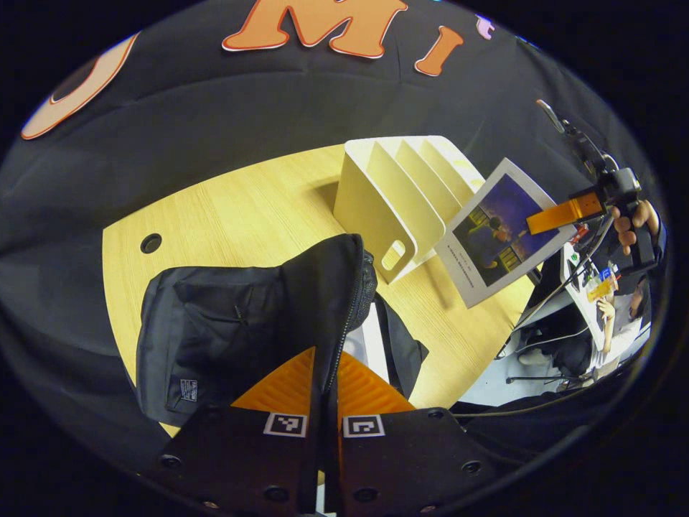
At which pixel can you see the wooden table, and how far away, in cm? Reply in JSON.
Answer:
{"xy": [223, 215], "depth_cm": 46.1}

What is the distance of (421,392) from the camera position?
1.125 feet

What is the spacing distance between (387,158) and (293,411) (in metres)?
0.47

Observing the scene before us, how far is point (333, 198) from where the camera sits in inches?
21.91

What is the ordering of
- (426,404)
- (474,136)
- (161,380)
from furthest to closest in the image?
(474,136) > (426,404) > (161,380)

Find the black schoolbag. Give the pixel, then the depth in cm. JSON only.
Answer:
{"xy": [209, 330], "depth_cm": 28.7}

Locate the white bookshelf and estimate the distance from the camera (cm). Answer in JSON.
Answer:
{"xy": [396, 194], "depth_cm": 44.7}

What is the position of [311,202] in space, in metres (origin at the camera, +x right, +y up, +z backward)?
(-0.077, 0.155, -0.534)

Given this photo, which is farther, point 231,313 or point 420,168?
point 420,168

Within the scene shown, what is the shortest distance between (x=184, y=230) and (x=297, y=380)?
48.7 cm

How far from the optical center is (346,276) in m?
0.14

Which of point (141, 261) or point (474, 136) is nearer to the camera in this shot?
point (141, 261)

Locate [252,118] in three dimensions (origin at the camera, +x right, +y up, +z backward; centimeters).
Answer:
(-20.1, 37.2, -40.6)

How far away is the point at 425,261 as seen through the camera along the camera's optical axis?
50.9cm

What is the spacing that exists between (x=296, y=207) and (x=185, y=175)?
306mm

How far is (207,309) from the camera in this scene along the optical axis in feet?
0.98

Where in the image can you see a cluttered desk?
(591, 291)

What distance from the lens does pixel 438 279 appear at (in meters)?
0.49

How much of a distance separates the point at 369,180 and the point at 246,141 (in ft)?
1.15

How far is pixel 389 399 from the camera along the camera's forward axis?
0.269ft

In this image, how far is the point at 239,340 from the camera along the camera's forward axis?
0.30 m
